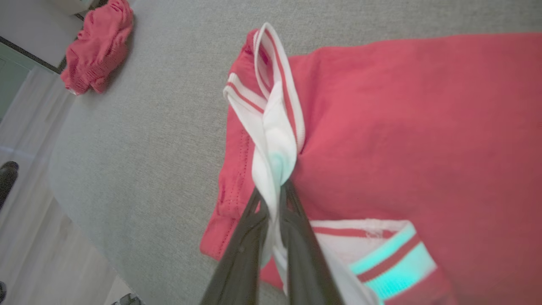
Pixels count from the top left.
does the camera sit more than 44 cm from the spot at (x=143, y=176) No.
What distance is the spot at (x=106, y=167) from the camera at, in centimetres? Approximately 25.3 cm.
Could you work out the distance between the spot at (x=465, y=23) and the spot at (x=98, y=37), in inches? Approximately 15.8 in.
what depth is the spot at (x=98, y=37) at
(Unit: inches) Approximately 11.0 in.
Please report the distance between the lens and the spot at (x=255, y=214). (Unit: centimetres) Approximately 7.9 cm.
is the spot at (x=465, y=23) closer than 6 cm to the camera No.
